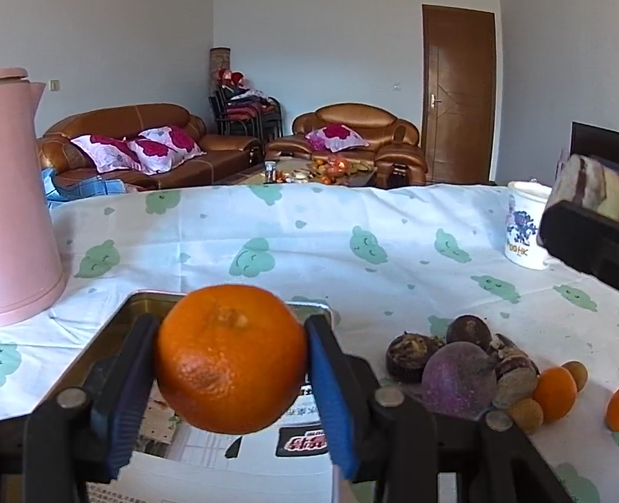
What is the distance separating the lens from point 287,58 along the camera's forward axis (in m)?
4.132

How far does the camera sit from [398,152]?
3.429 m

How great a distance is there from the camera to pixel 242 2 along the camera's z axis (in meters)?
3.959

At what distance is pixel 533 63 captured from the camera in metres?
2.756

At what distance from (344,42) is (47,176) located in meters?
3.784

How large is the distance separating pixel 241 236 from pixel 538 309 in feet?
1.148

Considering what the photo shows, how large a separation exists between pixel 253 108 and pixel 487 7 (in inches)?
120.62

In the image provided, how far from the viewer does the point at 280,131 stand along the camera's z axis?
434.4 centimetres

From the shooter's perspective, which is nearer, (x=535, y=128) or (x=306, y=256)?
(x=306, y=256)

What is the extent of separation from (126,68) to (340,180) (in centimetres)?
231.2

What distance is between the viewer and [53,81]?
7.090 ft

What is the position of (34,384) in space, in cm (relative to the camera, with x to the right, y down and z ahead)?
(-18.8, 10.0, 20.6)

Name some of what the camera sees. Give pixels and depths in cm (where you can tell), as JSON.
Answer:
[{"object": "open metal tin", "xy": [142, 307]}, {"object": "desk", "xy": [304, 243], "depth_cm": 45.6}]

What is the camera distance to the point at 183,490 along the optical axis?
0.537ft

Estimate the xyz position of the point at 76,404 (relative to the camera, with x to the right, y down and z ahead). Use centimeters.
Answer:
(-4.8, 3.4, 6.6)

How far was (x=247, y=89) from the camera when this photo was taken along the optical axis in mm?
4065

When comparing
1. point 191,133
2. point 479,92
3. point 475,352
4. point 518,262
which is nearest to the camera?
point 475,352

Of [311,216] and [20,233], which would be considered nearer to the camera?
[20,233]
